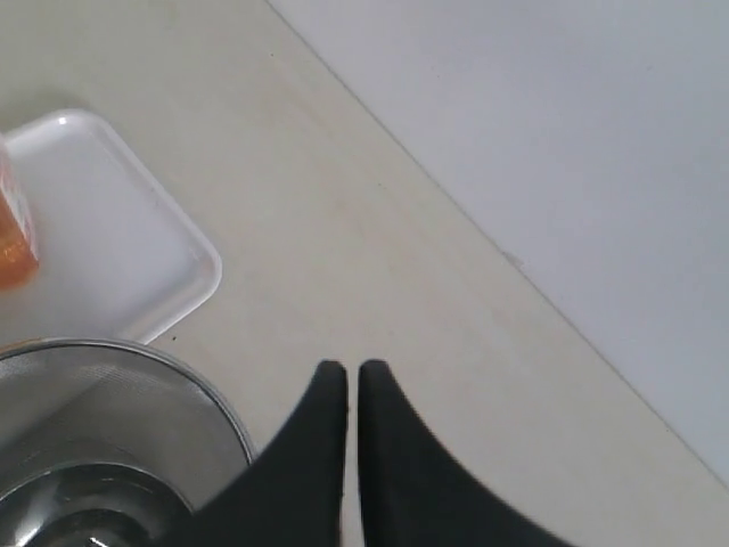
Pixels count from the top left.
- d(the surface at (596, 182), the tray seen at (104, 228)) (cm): 38.7
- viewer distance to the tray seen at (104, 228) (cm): 44.3
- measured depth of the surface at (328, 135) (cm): 55.0
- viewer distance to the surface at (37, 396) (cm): 36.8
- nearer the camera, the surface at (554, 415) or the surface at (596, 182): surface at (596, 182)
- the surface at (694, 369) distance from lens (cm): 48.5
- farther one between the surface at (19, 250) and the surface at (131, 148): surface at (131, 148)
